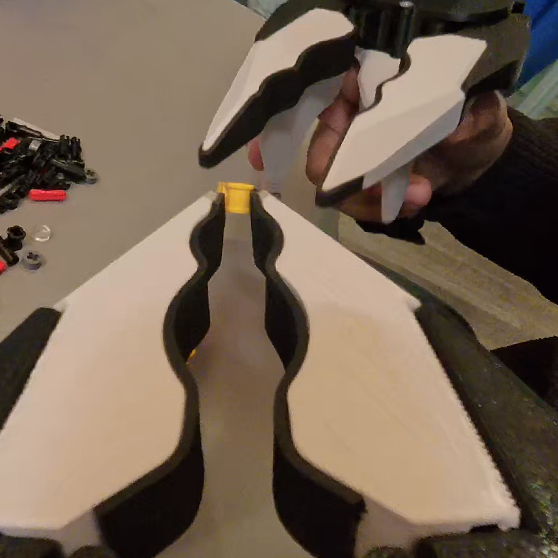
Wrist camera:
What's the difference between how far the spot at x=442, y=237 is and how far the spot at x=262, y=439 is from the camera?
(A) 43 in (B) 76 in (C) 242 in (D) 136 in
B
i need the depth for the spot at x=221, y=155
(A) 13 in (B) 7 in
B
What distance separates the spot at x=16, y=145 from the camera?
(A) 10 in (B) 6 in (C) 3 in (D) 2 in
A
